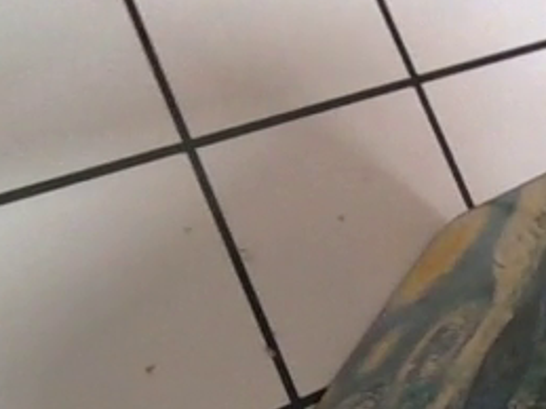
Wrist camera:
### How much distance separates the camera from the spot at pixel (165, 22), in millimetres? A rough figure will do.
318 mm

### How much distance separates the camera from the starry-night lid at pixel (509, 376), in millimetres? A rough figure will do.
175 mm

### How much distance separates the camera from the spot at pixel (55, 188), in millimetres? A rough figure will do.
289 mm

### How much distance separates the camera from the spot at pixel (133, 205), in millimetres? A rough figure will do.
295 mm

### How much distance separates the camera from the spot at pixel (281, 386), in millimetres? A rough figure will do.
291 mm

### How much distance separates the camera from the spot at pixel (218, 100), in millimetres? A rough figure will do.
315 mm

### Can you see whether the spot at pixel (220, 254) or the spot at pixel (378, 380) is farther from the camera?
the spot at pixel (220, 254)

### The spot at pixel (165, 22) to the starry-night lid at pixel (509, 376), how far, in millimetres? A rough figure will do.
197 mm

